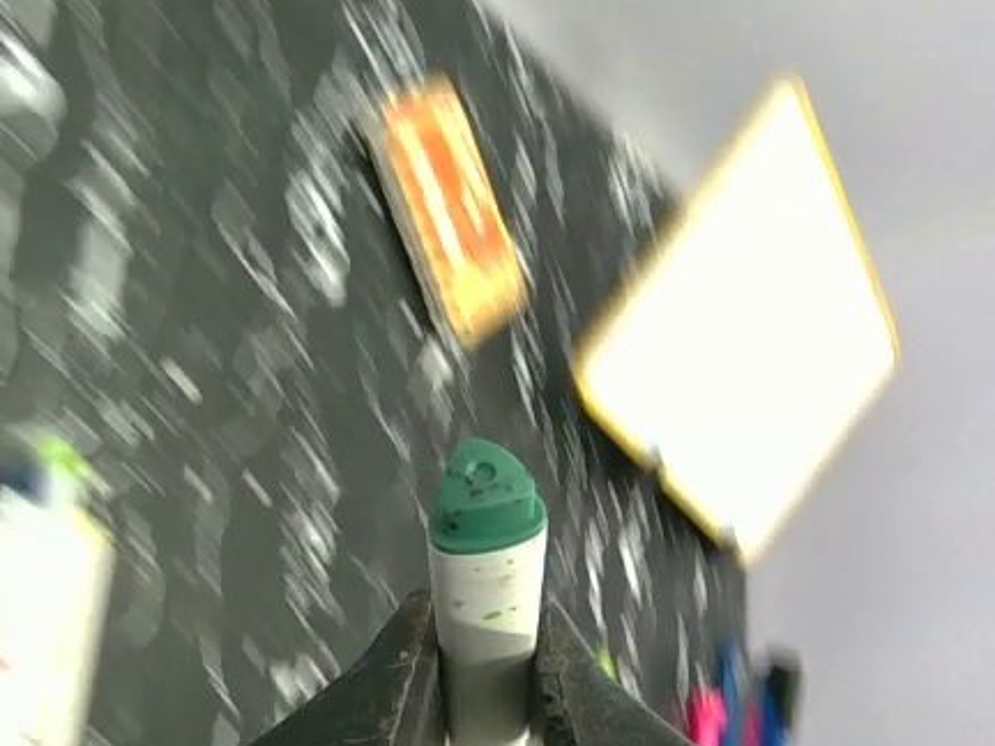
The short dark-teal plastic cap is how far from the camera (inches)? 4.3 inches
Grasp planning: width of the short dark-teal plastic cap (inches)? 0.5 inches
